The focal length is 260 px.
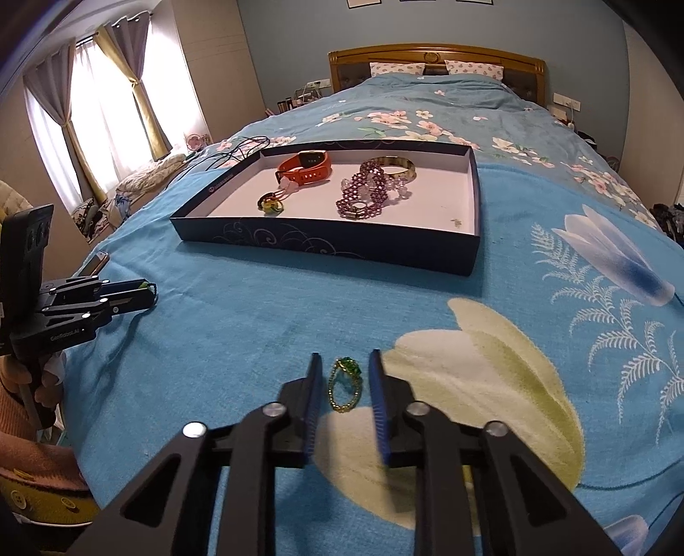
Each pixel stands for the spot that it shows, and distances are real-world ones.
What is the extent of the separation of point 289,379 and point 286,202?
0.193 meters

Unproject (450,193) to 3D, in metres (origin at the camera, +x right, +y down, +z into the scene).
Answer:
(0.104, -0.100, 0.226)

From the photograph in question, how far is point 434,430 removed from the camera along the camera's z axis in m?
0.066

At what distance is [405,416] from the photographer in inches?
2.93

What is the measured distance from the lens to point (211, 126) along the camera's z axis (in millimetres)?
1863

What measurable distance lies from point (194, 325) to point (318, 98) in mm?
2654

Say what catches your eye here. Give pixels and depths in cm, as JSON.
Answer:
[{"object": "green stone", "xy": [344, 385], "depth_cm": 12.5}]

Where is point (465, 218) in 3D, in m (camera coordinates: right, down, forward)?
(0.102, -0.065, 0.197)

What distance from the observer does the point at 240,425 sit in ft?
0.220

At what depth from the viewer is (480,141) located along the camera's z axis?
1.933ft

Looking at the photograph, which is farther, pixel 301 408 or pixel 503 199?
pixel 503 199

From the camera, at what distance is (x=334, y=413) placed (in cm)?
11.7

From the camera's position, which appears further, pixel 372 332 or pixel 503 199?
pixel 503 199

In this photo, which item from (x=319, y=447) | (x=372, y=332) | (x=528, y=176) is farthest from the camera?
(x=528, y=176)

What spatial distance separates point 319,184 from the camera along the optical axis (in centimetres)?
27.5

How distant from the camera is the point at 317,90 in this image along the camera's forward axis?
195.7 centimetres

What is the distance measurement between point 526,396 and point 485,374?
0.026 m

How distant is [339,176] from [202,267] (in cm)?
18.0
